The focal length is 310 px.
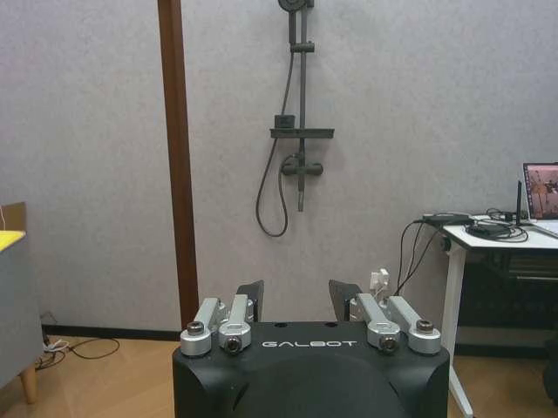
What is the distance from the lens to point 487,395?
121.2 centimetres

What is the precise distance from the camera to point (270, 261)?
140.5cm

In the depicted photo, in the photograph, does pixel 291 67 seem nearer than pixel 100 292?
Yes

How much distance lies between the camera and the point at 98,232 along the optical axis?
144.3cm

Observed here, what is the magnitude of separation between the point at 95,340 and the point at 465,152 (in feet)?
6.28

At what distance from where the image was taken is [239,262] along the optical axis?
141.8cm

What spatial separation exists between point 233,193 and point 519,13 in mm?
1314

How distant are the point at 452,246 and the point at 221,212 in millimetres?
939

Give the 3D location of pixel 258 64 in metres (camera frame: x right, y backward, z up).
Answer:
(-0.049, -1.255, 0.605)

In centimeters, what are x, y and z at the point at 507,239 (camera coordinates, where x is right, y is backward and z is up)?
(74.7, -94.9, -9.1)

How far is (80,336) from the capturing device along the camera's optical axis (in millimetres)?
1541

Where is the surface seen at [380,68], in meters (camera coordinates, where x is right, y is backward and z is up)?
(0.444, -1.222, 0.573)

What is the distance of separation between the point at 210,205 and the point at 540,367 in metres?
1.65

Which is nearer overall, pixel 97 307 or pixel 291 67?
pixel 291 67

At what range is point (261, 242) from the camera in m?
1.39

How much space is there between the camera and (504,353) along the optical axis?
142.4cm

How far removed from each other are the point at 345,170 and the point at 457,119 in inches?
19.23

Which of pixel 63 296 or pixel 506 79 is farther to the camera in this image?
pixel 63 296

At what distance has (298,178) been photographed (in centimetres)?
126.7

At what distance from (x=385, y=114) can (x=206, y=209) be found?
0.87 m

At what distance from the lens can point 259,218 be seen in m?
1.37
